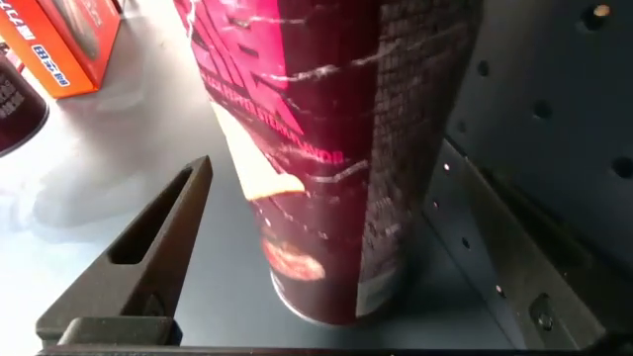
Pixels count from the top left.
(1) What's the distance from my viewpoint to pixel <312, 338>?
(A) 53.7 centimeters (B) 28.9 centimeters (C) 15.6 centimeters
Solution: (C)
(2) What's the distance from my viewpoint to pixel <148, 16>?
(A) 23.9 centimeters (B) 42.6 centimeters
Solution: (B)
(3) What's the distance from my viewpoint to pixel <473, 249>?
(A) 14.6 centimeters (B) 4.4 centimeters (C) 2.5 centimeters (D) 8.1 centimeters
Solution: (A)
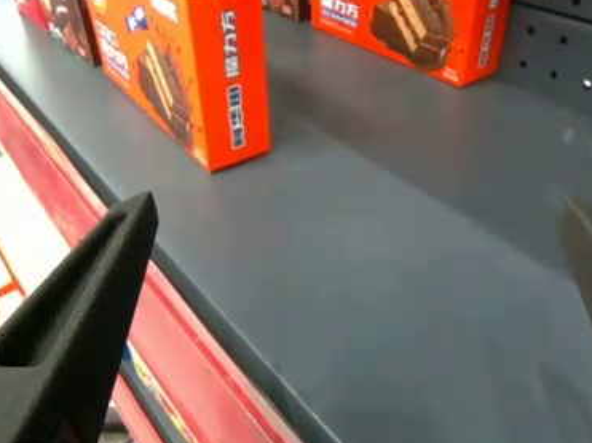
(4) What's the distance from my viewpoint to pixel <584, 190>?
(A) 28.8 centimeters (B) 104.8 centimeters (C) 55.0 centimeters
Solution: (A)
(5) What's the distance from my viewpoint to pixel <16, 416>?
(A) 1.6 centimeters (B) 7.0 centimeters (C) 3.3 centimeters
Solution: (B)
(6) What's the distance from my viewpoint to pixel <474, 133>?
(A) 33.7 centimeters (B) 72.2 centimeters (C) 154.7 centimeters
Solution: (A)
